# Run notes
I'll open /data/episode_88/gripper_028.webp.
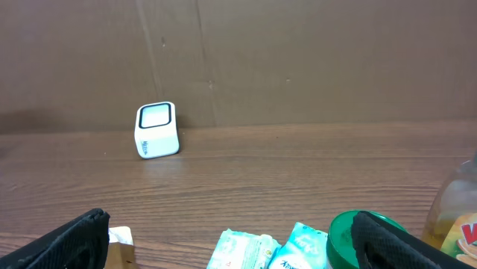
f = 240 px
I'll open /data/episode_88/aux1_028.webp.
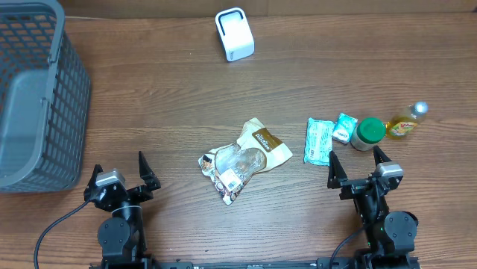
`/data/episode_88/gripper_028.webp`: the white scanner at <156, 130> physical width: 4 inches.
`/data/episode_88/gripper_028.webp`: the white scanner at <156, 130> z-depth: 20 inches.
